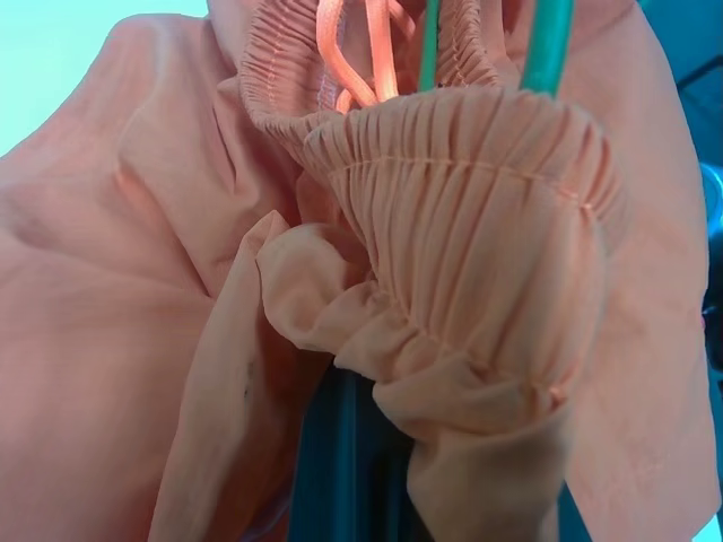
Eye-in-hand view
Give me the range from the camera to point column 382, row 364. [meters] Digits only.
0.067
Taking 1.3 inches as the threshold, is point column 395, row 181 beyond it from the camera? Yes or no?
Yes.
